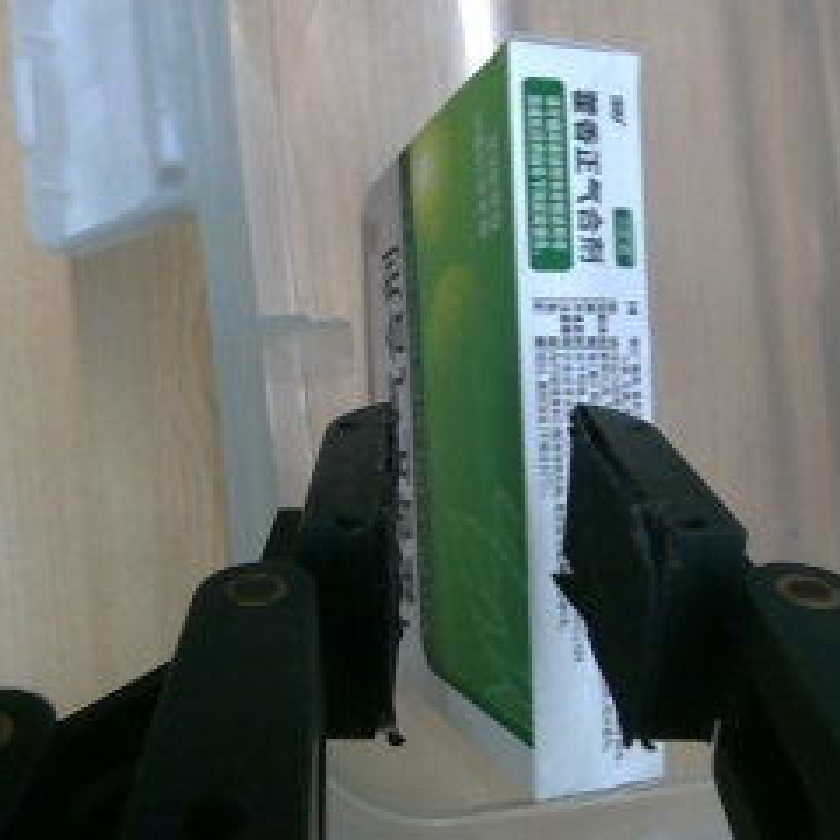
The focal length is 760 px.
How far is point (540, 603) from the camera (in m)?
0.14
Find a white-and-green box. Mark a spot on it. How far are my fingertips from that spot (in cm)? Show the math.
Where the fingertips would meet: pixel (478, 463), depth ~ 11.2 cm
White-and-green box: pixel (505, 253), depth ~ 14.5 cm
Forward = object depth - fingertip depth = 14.5 - 11.2 = 3.3 cm
Right of the fingertips ~ 0.8 cm
Down from the fingertips ~ -3.8 cm
Total distance = sqrt(forward**2 + right**2 + down**2) = sqrt(3.3**2 + 0.8**2 + (-3.8)**2) = 5.1 cm
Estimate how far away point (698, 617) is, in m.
0.07
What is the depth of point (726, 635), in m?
0.07
